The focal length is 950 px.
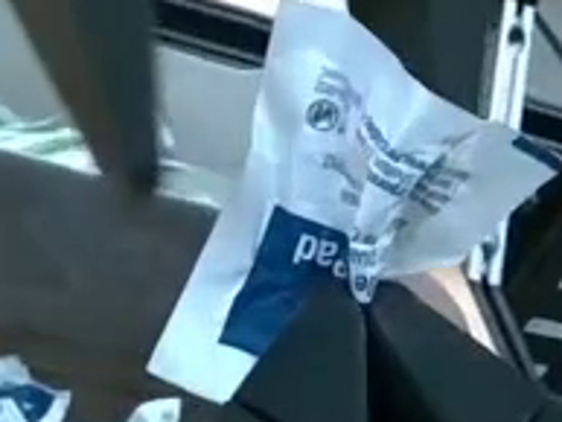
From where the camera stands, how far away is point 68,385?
0.324 m

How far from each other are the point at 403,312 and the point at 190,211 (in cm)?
20.6

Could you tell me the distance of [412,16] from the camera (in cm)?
11.3

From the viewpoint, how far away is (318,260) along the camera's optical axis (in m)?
0.113

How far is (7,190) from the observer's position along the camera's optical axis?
28.2 centimetres

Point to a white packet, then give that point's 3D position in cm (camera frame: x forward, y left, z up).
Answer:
(350, 190), at (11.1, -0.8, 0.2)

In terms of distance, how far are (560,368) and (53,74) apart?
0.652 m

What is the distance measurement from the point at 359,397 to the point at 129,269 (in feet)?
0.785

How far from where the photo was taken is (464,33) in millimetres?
111

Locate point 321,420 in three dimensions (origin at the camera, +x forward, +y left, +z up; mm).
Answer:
(73, -3, -16)

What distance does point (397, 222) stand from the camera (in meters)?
0.111

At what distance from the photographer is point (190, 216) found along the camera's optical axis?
0.299m

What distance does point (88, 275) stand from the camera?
308mm

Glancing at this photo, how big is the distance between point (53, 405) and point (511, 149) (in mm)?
219

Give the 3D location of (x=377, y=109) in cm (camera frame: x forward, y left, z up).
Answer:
(10.9, -1.1, 1.2)
